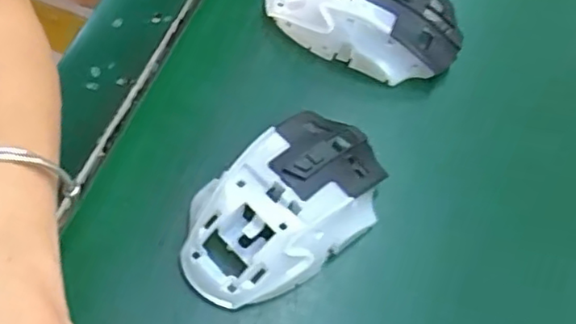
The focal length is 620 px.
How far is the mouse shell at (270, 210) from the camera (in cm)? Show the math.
Opposite edges: (190, 286), (367, 138)
True size ≈ 11.3 cm
Size in the image = √((367 − 190)² + (286 − 138)²) = 231 px
Distance = focal length × true size / size in the image = 620 × 11.3 / 231 = 30.3 cm
